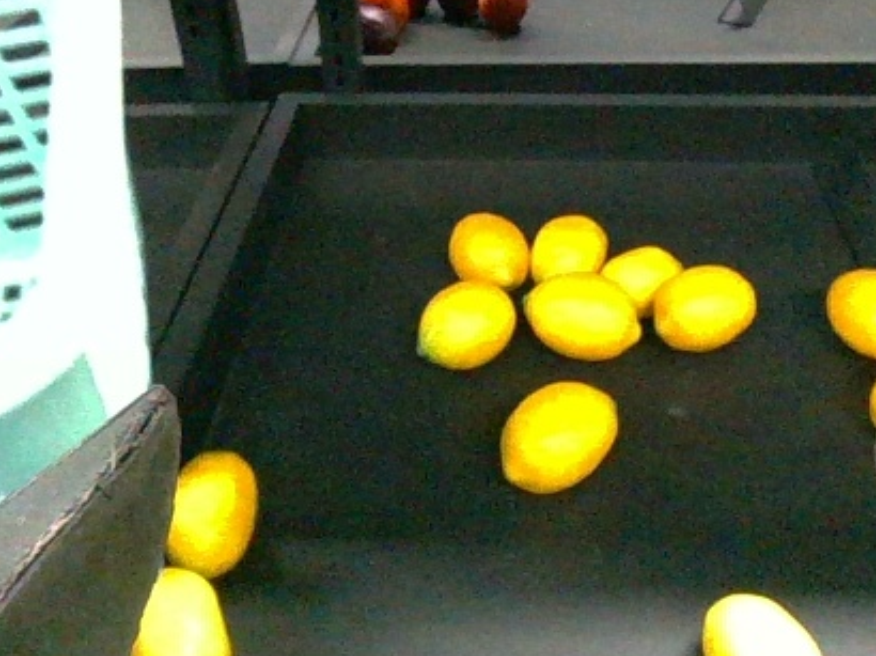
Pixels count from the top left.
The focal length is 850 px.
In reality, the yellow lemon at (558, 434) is 8.7 centimeters wide.
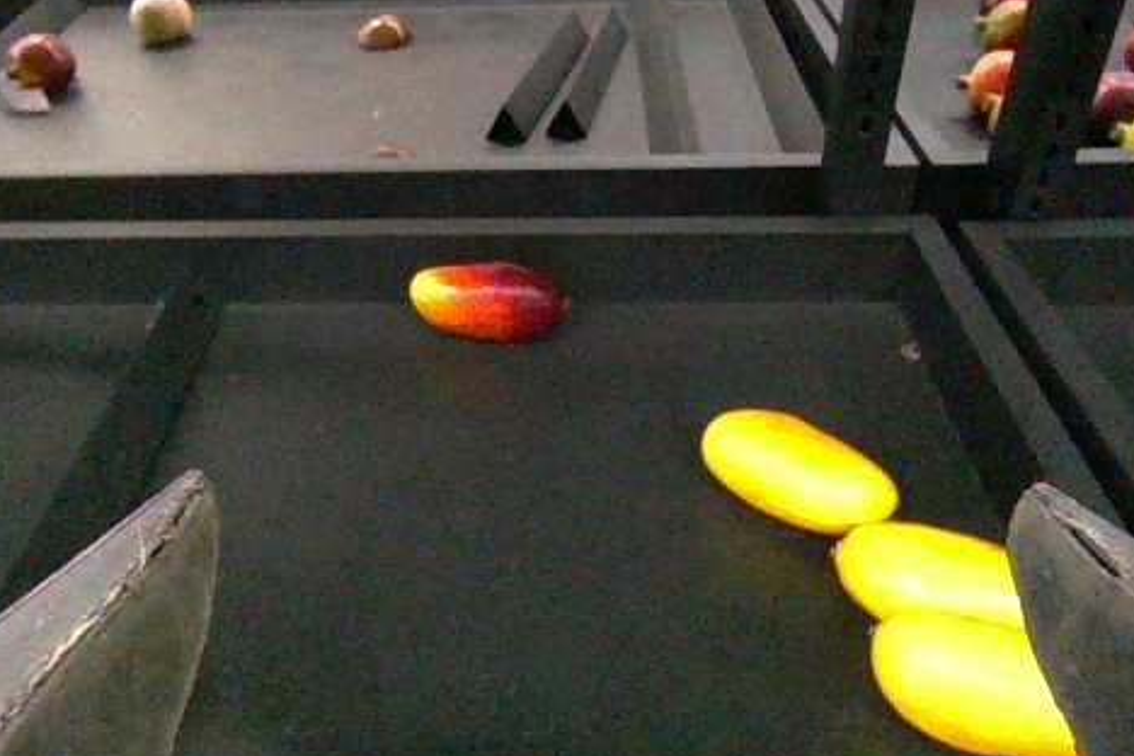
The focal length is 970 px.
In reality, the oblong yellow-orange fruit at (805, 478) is 6.2 centimeters wide.
